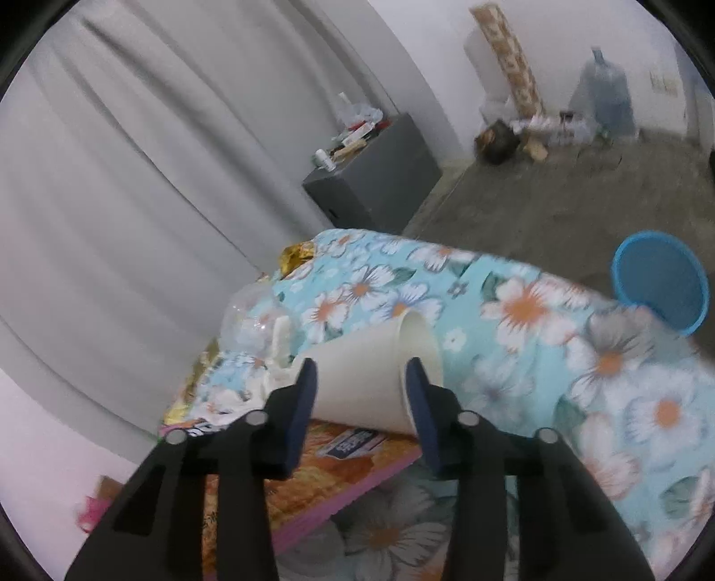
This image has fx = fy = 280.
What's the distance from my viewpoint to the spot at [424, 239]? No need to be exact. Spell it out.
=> One hundred five centimetres.
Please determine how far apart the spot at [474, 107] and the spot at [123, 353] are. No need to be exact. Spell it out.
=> Two hundred ten centimetres.
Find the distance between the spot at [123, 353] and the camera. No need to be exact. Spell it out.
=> Seventy-seven centimetres.
